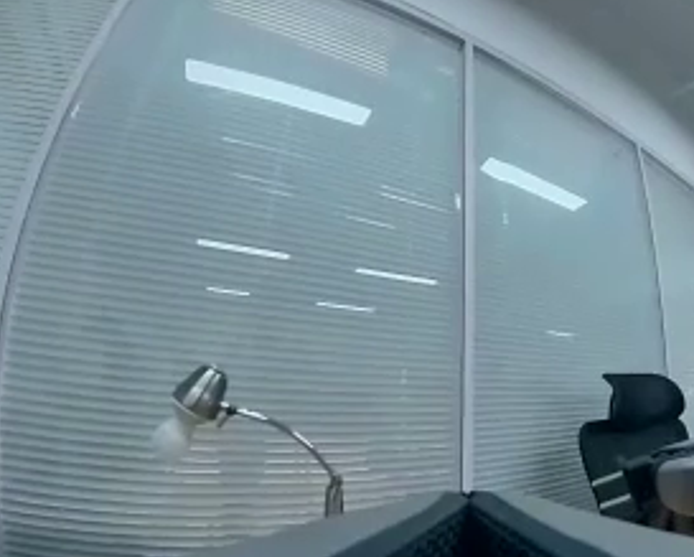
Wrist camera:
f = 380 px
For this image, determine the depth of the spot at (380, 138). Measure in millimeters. 1100 millimeters
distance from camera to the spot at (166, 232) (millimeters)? 873 millimeters
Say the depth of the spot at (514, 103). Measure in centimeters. 133.8 centimeters
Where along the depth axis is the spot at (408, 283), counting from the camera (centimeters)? 100.6 centimeters
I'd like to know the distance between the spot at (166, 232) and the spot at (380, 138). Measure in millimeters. 620 millimeters
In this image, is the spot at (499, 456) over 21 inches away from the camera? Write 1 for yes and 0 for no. 1
